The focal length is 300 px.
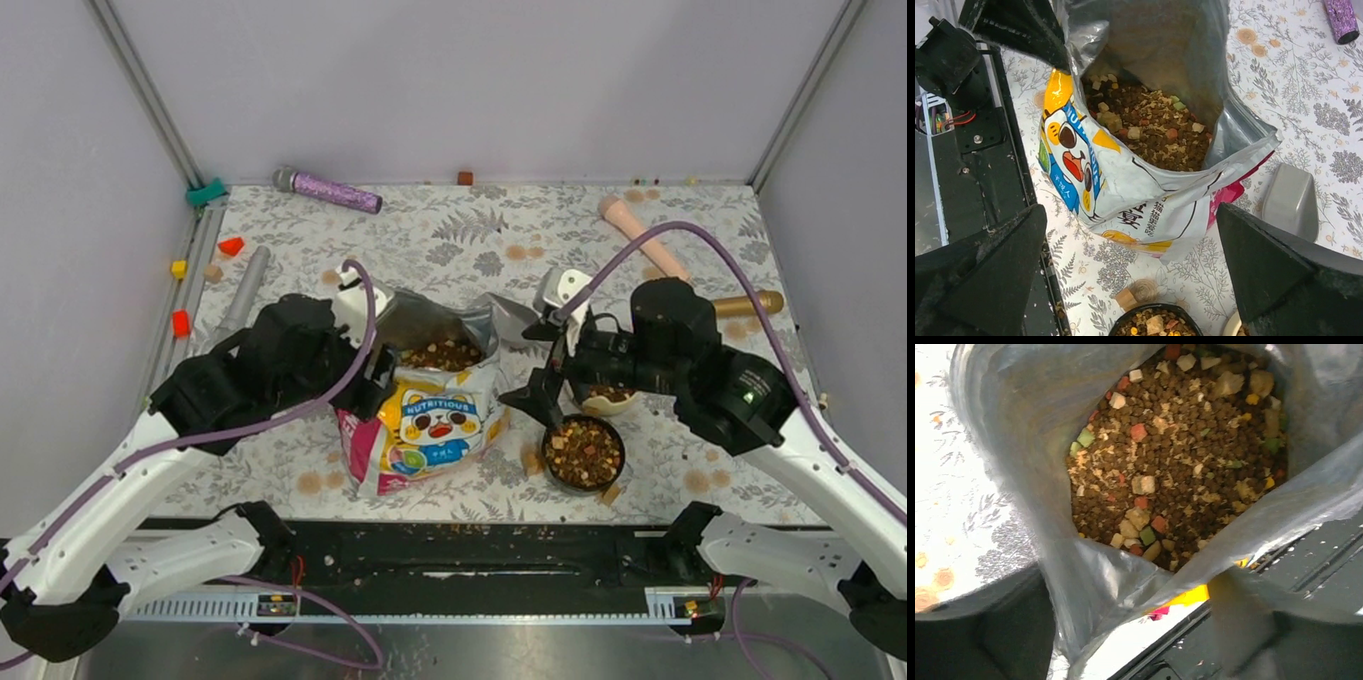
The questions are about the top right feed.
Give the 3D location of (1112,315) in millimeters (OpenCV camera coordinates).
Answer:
(-36, 201, 409)

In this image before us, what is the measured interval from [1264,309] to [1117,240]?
22.9 centimetres

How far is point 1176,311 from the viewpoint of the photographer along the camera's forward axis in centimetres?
35.2

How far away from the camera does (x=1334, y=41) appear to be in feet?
1.970

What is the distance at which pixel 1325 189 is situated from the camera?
1.594ft

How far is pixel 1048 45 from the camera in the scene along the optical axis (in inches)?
9.13

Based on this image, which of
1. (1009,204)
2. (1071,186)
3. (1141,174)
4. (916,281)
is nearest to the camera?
(916,281)

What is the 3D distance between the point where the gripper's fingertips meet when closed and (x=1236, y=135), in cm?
10.9

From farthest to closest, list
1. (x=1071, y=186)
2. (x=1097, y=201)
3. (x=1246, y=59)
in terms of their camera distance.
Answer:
(x=1246, y=59) > (x=1071, y=186) > (x=1097, y=201)

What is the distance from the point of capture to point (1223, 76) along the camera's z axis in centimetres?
22.8

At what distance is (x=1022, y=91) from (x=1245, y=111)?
441 millimetres

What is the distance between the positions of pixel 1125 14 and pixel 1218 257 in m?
0.342

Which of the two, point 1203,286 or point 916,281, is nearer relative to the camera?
point 916,281

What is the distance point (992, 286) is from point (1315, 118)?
1.904 feet

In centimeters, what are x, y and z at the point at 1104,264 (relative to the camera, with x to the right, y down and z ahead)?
(-5.0, 13.9, 43.3)

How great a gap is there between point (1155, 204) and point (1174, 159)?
0.093 metres

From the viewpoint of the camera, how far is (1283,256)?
85 millimetres

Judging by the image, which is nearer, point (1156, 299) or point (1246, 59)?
point (1156, 299)

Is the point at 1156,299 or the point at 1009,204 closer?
the point at 1156,299

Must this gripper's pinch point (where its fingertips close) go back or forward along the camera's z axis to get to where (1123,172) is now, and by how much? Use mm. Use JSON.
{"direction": "forward", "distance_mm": 70}

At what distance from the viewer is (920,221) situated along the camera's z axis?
442 millimetres

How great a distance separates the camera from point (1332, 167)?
501 millimetres

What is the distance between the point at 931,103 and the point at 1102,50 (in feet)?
1.221

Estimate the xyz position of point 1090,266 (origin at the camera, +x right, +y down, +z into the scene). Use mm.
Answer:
(-70, 142, 431)

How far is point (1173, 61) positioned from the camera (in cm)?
34.4

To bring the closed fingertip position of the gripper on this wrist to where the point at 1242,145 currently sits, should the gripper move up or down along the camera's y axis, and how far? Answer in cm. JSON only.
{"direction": "up", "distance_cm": 3.6}

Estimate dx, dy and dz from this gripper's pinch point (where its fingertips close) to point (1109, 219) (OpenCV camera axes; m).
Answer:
(-0.024, 0.028, 0.130)
